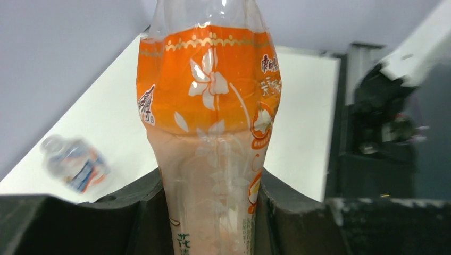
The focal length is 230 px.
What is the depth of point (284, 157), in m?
0.507
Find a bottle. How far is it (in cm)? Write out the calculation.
Pixel: (74, 162)
Opposite edges: (43, 142), (107, 184)
Size in pixels = sqrt((107 - 43)**2 + (184 - 142)**2) = 77 px
Actual size ~ 12.9 cm
Depth = focal length * actual size / size in pixels = 230 * 12.9 / 77 = 38.5 cm
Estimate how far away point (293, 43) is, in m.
0.767
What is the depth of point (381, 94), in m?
0.429
